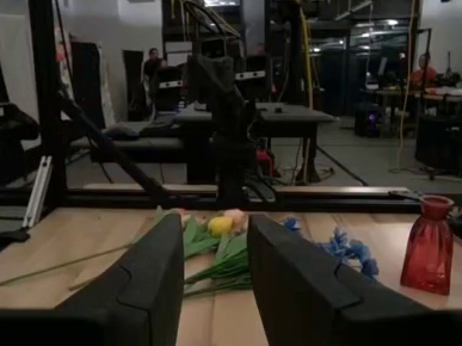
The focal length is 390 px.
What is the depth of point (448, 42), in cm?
482.7
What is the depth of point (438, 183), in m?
3.500
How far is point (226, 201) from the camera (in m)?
0.757
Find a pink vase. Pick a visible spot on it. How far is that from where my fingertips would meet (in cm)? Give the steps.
Where the fingertips would meet: at (219, 229), depth ≈ 10.9 cm
Pink vase: at (425, 275), depth ≈ 46.6 cm
Forward = object depth − fingertip depth = 46.6 − 10.9 = 35.7 cm
Right of the fingertips ≈ 28.5 cm
Down from the fingertips ≈ 11.6 cm
Distance = √(forward² + right² + down²) = √(35.7² + 28.5² + 11.6²) = 47.1 cm
